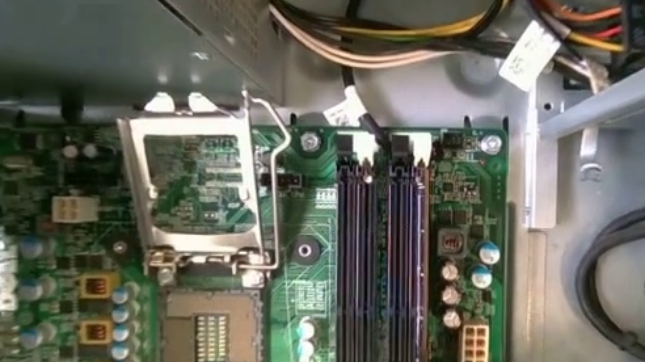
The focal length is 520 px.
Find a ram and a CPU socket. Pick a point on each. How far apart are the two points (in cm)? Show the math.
Ram: at (420, 280), depth ≈ 19.5 cm
CPU socket: at (211, 338), depth ≈ 20.7 cm
Difference in the image plane ≈ 8.7 cm
Depth difference = 20.7 - 19.5 = 1.2 cm
Distance = √(difference in the image plane² + depth difference²) = √(8.7² + 1.2²) = 8.8 cm
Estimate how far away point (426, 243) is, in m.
0.195
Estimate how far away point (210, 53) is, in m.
0.137
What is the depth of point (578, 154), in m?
0.221
